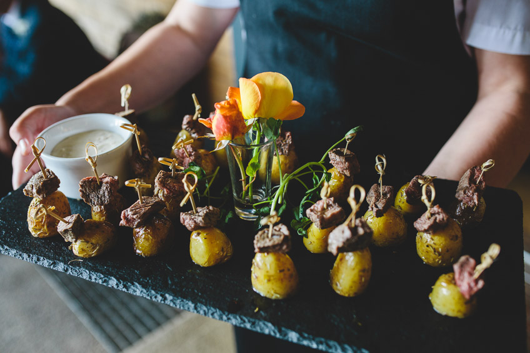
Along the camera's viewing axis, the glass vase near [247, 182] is 443 mm out.
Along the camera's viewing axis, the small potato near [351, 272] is 376 mm out.
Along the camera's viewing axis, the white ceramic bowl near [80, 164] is 463 mm out.
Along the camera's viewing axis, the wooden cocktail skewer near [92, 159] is 431 mm out.
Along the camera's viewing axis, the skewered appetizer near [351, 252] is 378 mm out.
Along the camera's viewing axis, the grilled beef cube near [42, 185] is 431 mm out.
